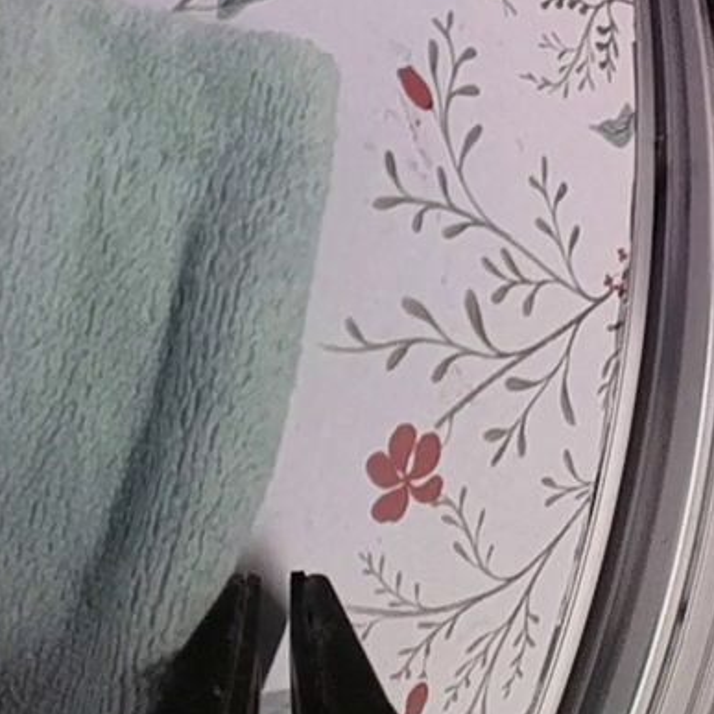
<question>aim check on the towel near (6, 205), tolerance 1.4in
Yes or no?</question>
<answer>no</answer>
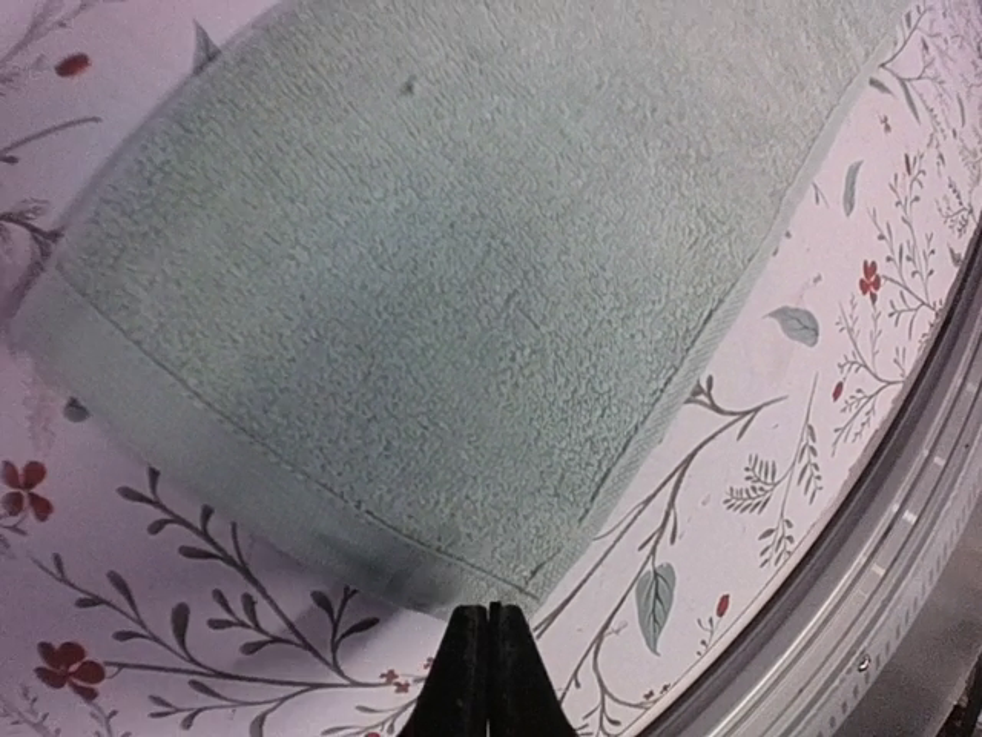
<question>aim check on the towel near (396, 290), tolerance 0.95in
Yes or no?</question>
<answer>no</answer>
